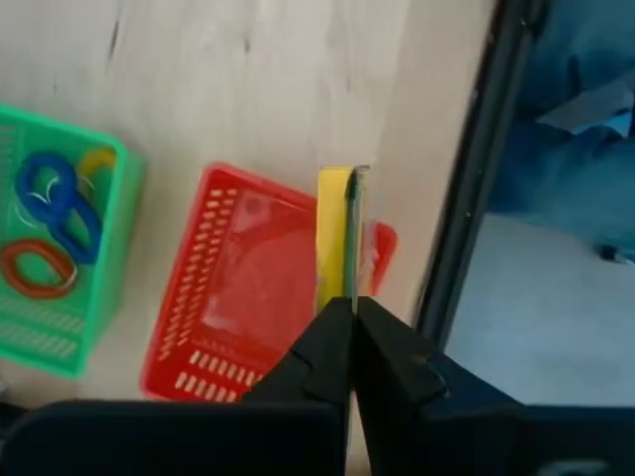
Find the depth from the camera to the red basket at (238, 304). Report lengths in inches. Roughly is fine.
Close to 12 inches.
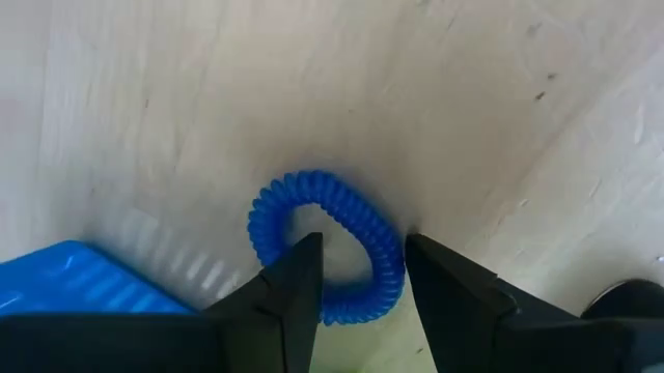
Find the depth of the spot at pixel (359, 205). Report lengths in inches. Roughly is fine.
Close to 3 inches.
